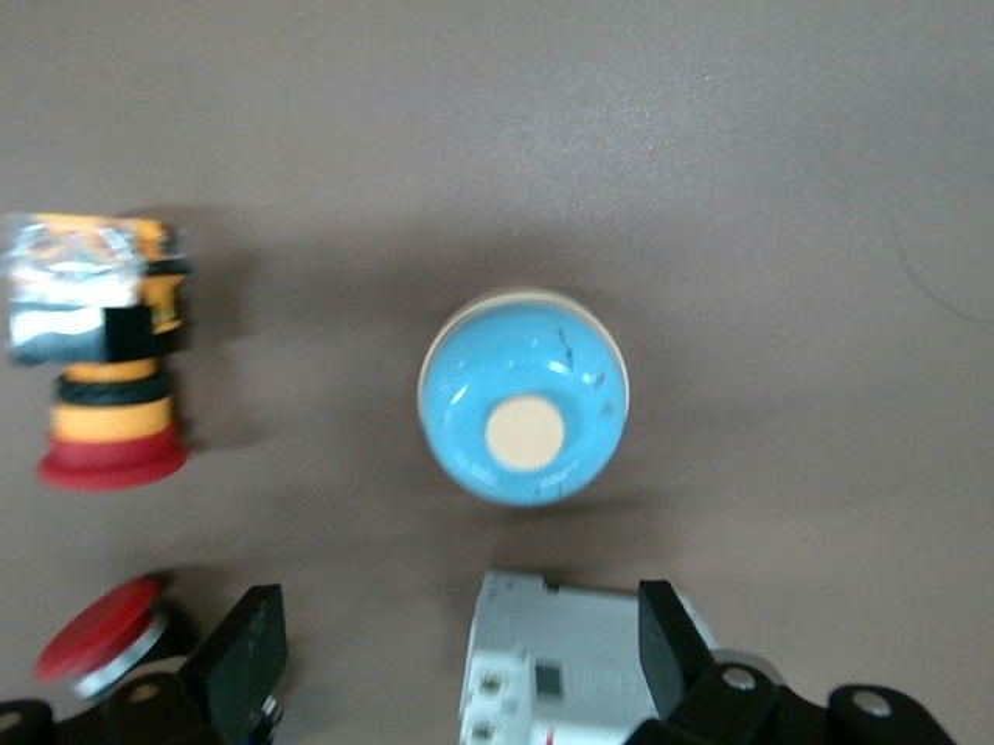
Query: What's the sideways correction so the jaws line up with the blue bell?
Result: 1.7 centimetres right
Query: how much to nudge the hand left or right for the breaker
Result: 3.0 centimetres right
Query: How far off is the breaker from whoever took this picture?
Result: 17.3 centimetres
